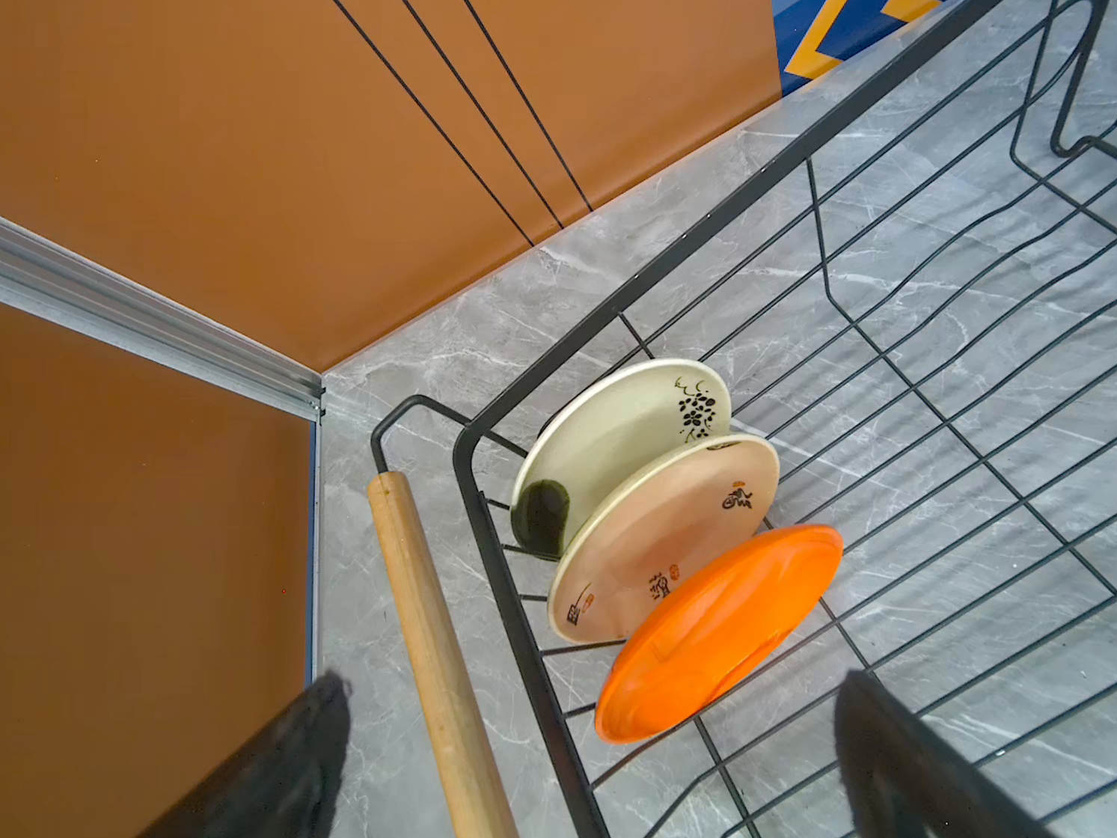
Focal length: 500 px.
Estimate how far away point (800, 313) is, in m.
0.376
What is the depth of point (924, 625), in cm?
28.7
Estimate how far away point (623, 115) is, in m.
0.451
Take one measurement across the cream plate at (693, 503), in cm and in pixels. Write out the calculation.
Physical size ≈ 14.8 cm
Edge pixels: (550, 620), (768, 443)
Apparent size = √((768 − 550)² + (620 − 443)²) = 281 px
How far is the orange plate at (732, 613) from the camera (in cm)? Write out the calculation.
Physical size ≈ 14.2 cm
Edge pixels: (595, 728), (834, 530)
Apparent size = √((834 − 595)² + (728 − 530)²) = 310 px
Distance = focal length × physical size ÷ apparent size = 500 × 14.2 ÷ 310 = 22.9 cm
